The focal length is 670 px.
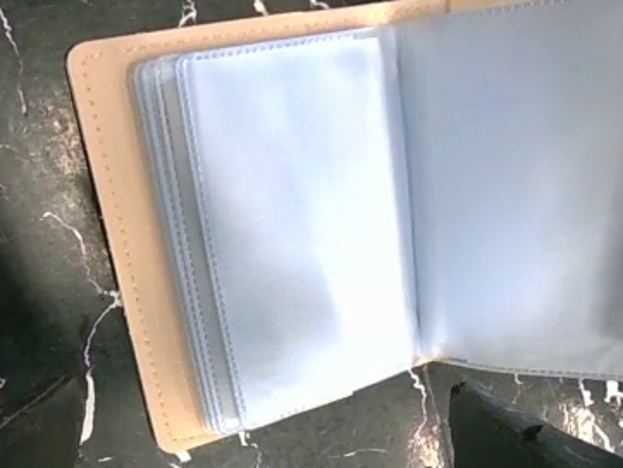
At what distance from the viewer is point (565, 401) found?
0.247m

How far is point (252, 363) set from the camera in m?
0.171

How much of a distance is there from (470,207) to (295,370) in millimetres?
63

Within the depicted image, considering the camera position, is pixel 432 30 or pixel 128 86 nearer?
pixel 128 86

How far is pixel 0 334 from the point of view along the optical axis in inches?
5.94

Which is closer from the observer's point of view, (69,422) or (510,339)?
(69,422)

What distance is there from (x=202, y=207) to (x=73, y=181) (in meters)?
0.030

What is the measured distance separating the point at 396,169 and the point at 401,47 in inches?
1.23

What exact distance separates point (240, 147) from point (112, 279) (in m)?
0.045

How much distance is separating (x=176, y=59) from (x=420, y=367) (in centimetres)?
11.9

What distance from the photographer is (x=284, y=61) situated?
0.549 feet

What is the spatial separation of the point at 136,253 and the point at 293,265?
0.132 feet

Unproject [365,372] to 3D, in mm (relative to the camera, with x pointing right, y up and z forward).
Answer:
(15, -40, 190)

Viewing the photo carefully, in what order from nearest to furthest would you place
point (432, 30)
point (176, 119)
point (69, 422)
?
point (69, 422)
point (176, 119)
point (432, 30)

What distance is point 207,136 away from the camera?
0.523 feet

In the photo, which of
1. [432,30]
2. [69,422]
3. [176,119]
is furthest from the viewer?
[432,30]

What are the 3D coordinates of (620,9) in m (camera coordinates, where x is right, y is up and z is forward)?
(0.065, 0.047, 0.152)

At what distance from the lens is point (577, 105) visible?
16.0cm

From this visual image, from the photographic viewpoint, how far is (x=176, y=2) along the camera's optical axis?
0.160m

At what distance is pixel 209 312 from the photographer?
6.50 inches

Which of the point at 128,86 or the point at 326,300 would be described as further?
the point at 326,300

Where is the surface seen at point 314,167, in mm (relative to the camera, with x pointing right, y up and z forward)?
(0, 16, 174)

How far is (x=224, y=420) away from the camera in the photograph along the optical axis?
170 mm
